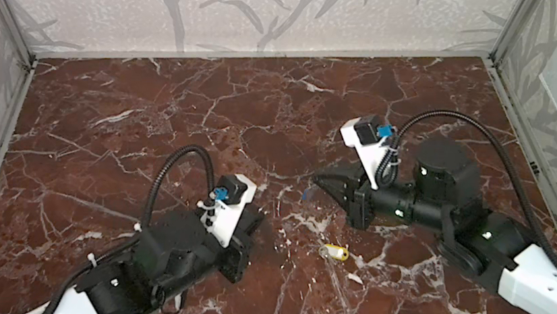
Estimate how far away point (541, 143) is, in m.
1.125
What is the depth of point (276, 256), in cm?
91.5
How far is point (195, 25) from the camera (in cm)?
121.7
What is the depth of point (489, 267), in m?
0.550
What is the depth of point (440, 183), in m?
0.584
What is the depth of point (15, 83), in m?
1.242
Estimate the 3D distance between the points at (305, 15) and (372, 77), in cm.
21.9
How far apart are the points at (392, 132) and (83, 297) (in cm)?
41.9
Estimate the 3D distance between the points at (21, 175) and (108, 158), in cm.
17.7
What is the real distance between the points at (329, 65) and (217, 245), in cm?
67.3
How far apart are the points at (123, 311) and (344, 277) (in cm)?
46.6
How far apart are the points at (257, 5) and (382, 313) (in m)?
0.701
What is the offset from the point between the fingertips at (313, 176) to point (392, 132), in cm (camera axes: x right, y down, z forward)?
8.5, -7.3, -10.6
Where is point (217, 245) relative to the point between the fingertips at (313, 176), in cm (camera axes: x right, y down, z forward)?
-14.1, 7.9, -8.2
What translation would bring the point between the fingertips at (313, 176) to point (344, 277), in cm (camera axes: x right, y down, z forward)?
7.6, 20.4, 14.4
